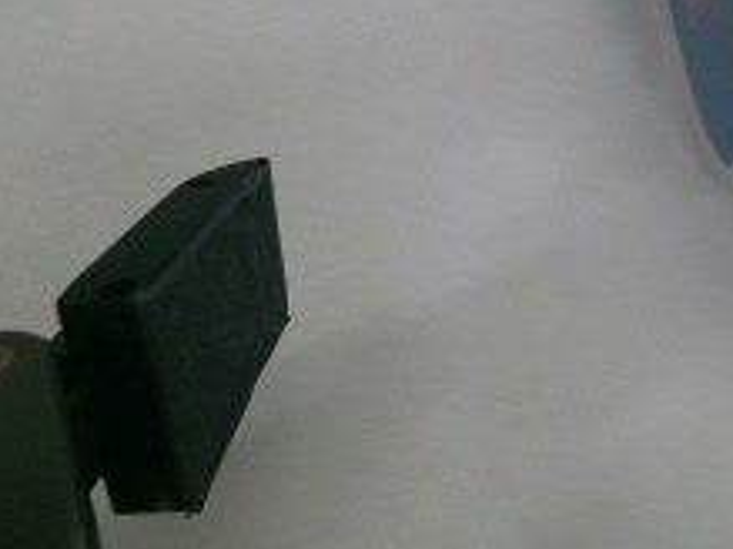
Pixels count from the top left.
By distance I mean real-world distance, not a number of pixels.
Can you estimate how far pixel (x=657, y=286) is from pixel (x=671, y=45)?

About 0.079 metres.

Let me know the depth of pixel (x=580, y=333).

About 0.153 metres.

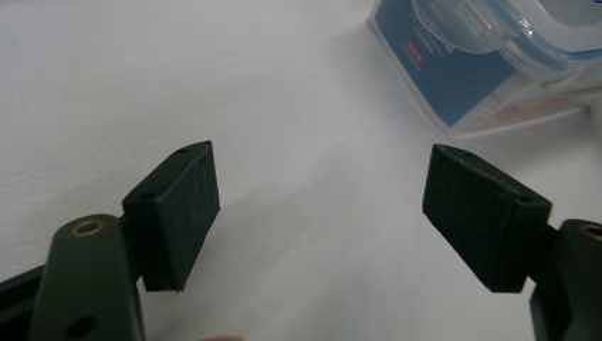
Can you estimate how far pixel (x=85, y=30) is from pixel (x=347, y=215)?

About 0.164 metres.

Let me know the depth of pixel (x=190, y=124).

About 0.151 metres.

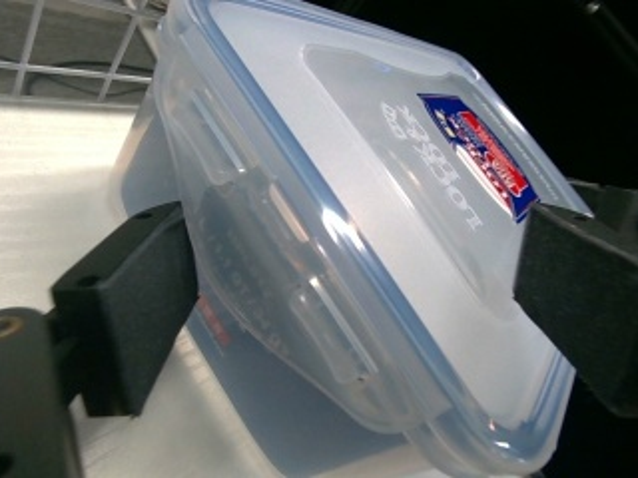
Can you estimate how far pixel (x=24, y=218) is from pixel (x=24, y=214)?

About 0.003 metres.

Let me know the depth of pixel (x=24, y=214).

About 0.291 metres.

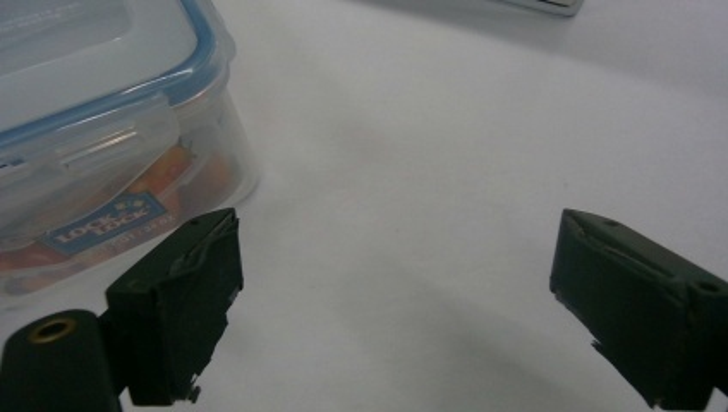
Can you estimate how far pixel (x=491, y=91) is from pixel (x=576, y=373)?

About 0.130 metres.

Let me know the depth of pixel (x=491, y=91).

About 0.187 metres.

